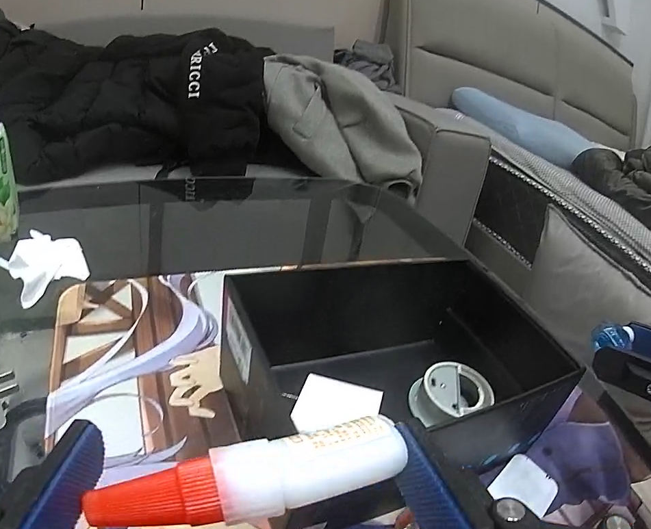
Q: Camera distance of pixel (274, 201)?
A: The camera is 0.530 metres from pixel (274, 201).
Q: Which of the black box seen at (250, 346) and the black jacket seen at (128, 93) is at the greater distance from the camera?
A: That's the black jacket.
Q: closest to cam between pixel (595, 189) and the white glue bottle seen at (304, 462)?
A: The white glue bottle seen at (304, 462) is closest.
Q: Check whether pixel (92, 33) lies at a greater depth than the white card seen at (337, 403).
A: Yes.
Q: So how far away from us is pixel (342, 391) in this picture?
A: 0.218 metres.
